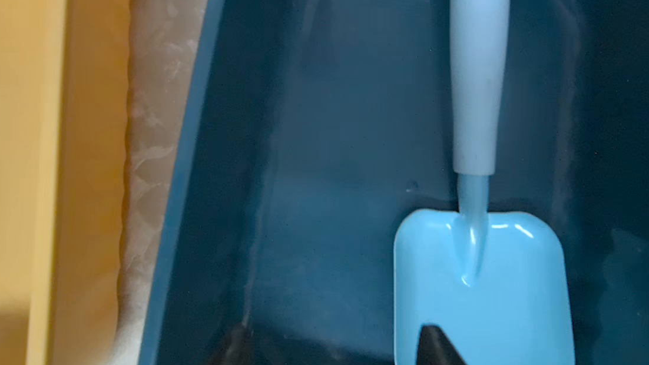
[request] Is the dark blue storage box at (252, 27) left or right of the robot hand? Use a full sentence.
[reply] The side of the gripper that the dark blue storage box at (252, 27) is on is the left.
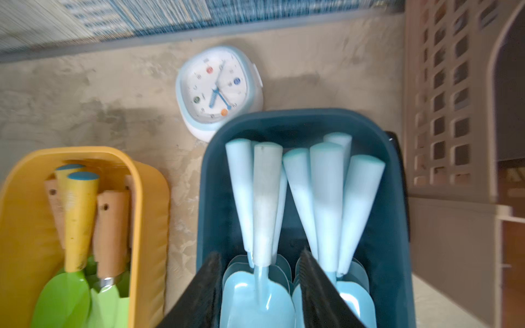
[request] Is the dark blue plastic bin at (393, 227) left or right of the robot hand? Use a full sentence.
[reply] The side of the gripper that the dark blue plastic bin at (393, 227) is on is the right.
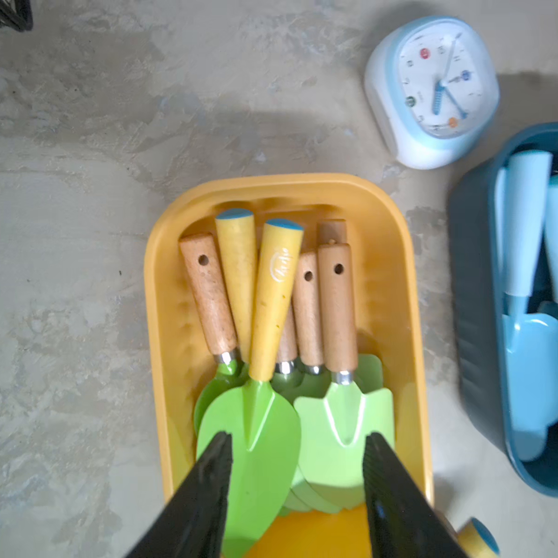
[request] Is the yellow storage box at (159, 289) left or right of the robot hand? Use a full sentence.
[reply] The side of the gripper that the yellow storage box at (159, 289) is on is the left.
